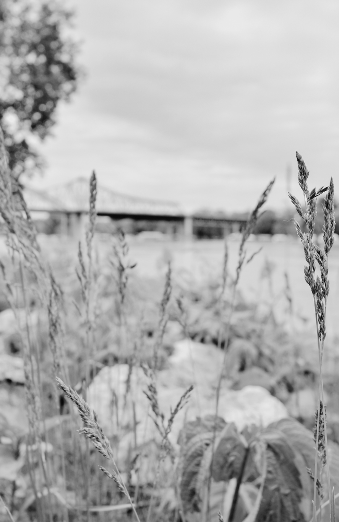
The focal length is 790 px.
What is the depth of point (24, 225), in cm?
78.7
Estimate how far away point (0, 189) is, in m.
0.75
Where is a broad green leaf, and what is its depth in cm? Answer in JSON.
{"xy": [228, 454], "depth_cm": 83.5}
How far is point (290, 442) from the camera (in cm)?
82.7
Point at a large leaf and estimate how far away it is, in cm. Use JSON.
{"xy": [194, 457], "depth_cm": 83.9}
